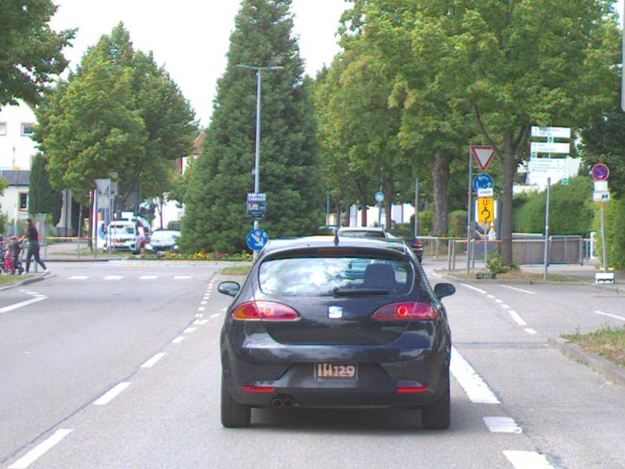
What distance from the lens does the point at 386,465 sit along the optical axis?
52.7 ft

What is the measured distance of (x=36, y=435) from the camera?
18.1 meters

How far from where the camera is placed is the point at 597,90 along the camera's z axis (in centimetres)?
6596

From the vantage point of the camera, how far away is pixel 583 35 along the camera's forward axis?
66.8 meters

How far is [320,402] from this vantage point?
17712 mm

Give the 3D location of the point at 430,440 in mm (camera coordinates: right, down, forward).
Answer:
(854, 1485, 18051)

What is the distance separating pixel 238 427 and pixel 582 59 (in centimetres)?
4792

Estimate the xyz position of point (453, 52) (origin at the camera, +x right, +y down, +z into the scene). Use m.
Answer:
(3.60, -4.63, 64.03)

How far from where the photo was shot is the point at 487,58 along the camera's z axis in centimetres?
6417

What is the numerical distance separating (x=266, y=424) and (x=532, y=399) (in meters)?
4.58

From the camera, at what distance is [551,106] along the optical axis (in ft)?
214

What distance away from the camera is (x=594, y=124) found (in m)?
68.8

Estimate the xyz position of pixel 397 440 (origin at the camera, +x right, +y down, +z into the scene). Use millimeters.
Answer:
(610, 1472, 17904)

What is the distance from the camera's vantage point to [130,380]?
80.9 feet
